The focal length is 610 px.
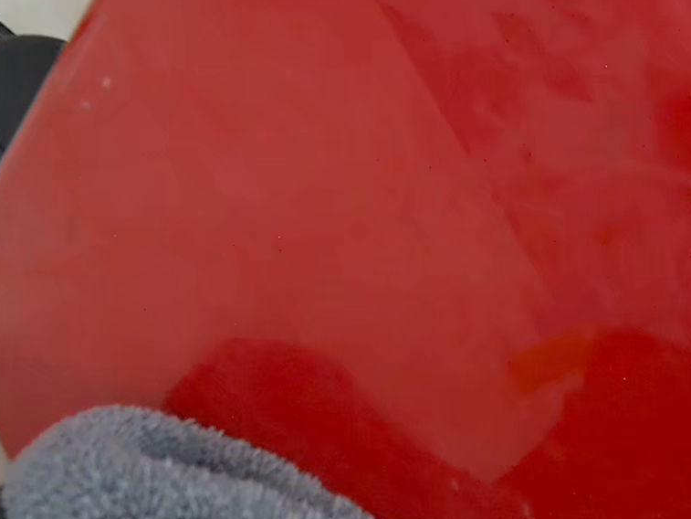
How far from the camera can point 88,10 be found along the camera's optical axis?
4.66 inches

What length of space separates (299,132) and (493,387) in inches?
1.82

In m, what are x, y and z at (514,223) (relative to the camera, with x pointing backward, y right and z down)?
(-0.081, 0.022, -0.004)

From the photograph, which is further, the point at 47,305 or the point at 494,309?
the point at 47,305

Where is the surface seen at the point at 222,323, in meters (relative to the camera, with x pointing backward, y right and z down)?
(-0.110, -0.022, 0.011)

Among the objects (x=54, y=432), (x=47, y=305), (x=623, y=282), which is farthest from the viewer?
(x=47, y=305)

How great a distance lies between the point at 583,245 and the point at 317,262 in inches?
1.61

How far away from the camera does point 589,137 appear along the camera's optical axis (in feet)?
0.25

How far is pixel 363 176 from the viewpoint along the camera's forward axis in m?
0.09

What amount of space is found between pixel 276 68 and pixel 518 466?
0.217 ft

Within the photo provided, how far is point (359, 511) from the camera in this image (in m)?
0.09

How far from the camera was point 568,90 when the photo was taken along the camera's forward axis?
0.249 feet

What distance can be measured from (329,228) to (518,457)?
43 mm

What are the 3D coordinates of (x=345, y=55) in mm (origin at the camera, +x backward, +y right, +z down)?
(-91, 0, -26)

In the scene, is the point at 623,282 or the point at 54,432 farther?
the point at 54,432

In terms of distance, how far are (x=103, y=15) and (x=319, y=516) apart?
0.09m

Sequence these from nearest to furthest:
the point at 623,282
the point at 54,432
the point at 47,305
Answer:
1. the point at 623,282
2. the point at 54,432
3. the point at 47,305

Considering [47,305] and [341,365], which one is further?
[47,305]

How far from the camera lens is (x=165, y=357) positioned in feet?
0.39

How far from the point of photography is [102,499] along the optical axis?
0.09 m

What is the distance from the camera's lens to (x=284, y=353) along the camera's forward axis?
10.4cm

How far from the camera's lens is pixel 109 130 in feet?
0.39
